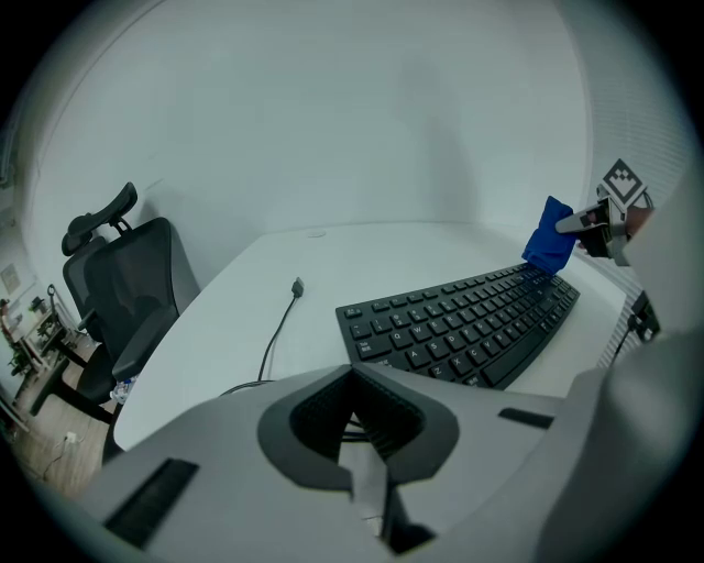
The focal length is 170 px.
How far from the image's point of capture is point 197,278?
1.849 feet

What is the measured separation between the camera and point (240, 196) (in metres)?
0.444

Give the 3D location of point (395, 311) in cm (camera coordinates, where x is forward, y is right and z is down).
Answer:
(15.5, 4.1, 2.9)

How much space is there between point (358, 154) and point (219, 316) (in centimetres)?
53.0

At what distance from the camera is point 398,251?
33.3cm

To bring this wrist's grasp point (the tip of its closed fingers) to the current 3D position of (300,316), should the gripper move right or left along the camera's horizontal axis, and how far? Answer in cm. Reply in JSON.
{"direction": "left", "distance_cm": 7.0}

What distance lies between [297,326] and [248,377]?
73mm

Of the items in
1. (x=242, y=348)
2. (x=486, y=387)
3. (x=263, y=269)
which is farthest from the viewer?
(x=263, y=269)

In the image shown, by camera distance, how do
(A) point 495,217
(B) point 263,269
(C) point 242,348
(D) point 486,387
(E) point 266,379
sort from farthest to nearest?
(A) point 495,217 → (B) point 263,269 → (C) point 242,348 → (E) point 266,379 → (D) point 486,387

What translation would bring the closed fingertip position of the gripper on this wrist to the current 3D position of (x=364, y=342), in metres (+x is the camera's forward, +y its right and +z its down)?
(0.018, 0.001, -0.005)

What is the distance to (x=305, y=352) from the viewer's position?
14.9 cm

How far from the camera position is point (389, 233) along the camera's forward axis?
43.7 cm

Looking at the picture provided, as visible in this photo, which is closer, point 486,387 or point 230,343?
point 486,387

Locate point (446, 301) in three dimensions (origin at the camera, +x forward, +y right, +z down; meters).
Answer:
(0.161, 0.098, 0.021)

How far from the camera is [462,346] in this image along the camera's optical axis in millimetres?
115

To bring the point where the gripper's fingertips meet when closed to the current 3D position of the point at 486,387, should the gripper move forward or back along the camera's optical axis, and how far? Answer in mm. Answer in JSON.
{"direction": "back", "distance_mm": 23}

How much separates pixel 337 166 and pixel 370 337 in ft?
1.651

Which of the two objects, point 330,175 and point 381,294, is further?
point 330,175

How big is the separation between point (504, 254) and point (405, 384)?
426 mm

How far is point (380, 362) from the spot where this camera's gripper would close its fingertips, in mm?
13

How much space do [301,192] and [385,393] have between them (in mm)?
547

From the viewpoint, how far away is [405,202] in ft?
1.693

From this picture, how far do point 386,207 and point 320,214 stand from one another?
0.718 ft

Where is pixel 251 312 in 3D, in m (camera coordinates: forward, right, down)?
(0.197, -0.134, 0.041)

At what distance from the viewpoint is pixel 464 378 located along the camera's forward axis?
0.096 m

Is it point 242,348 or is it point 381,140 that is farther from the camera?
point 381,140

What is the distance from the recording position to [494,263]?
0.905 ft
